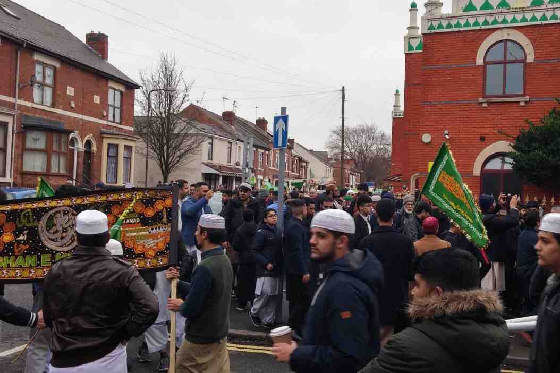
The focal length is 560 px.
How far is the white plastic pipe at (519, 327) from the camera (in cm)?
503.1
